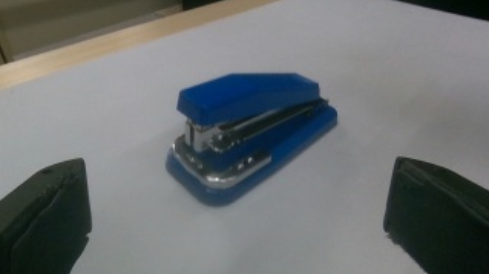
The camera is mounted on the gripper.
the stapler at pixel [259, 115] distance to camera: 22 cm
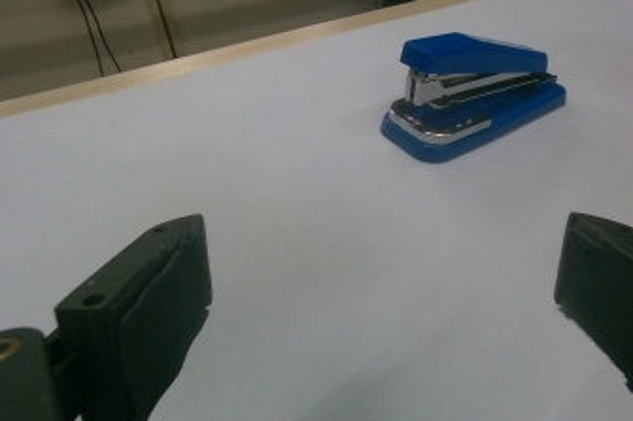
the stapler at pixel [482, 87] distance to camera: 26 cm
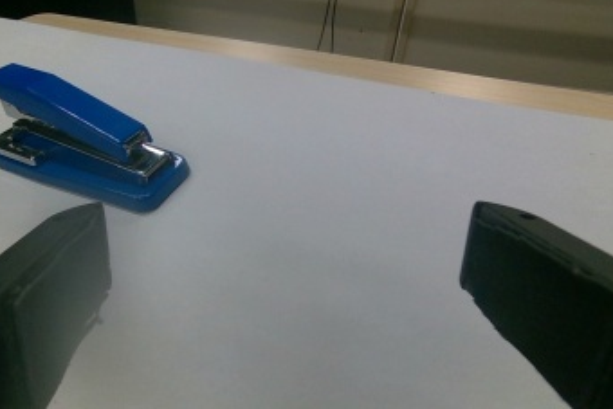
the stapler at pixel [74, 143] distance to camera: 24 cm
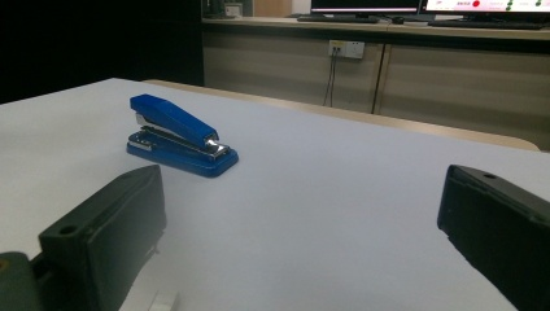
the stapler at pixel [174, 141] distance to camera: 31 cm
